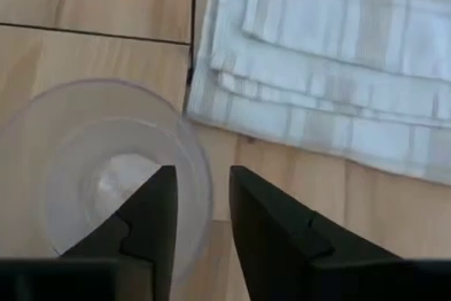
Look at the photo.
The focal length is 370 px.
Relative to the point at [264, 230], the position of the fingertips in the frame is higher.
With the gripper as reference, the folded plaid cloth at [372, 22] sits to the right.
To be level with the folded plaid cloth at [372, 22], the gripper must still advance 0.15 m.
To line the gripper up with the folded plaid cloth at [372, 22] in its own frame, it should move 0.12 m right and 0.03 m up.
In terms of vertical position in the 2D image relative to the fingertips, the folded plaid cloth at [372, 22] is further up.
